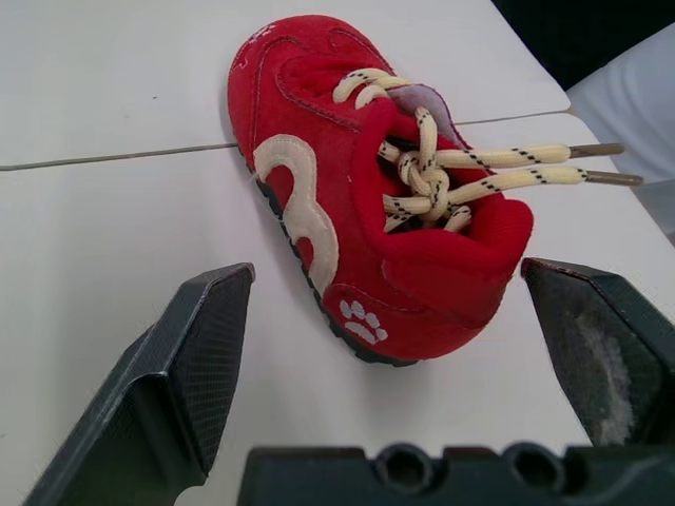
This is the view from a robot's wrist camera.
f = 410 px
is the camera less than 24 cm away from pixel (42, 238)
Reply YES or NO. YES.
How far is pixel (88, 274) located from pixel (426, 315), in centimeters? 11.2 cm.
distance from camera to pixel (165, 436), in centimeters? 6.3 cm.
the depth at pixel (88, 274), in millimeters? 139 mm.
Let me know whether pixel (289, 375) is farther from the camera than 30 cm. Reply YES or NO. NO.
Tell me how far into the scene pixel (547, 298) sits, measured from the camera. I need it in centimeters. 9.1 cm.
